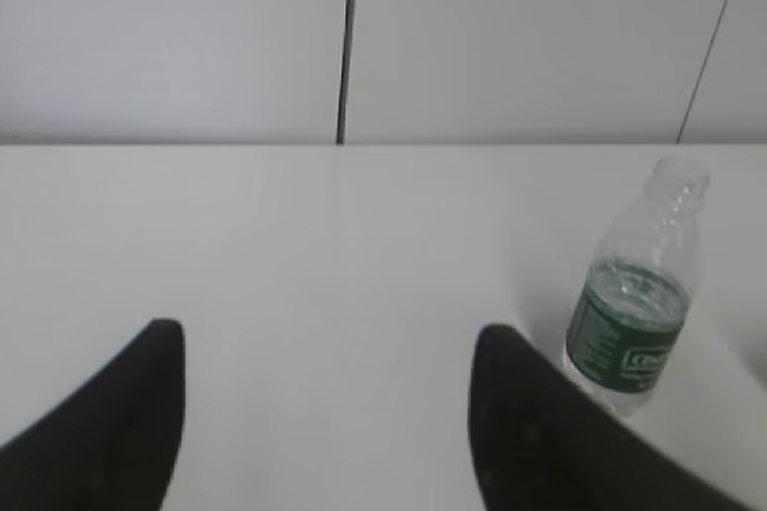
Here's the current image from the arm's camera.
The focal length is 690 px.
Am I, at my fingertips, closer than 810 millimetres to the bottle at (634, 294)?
Yes.
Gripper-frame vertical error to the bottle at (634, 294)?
145 millimetres down.
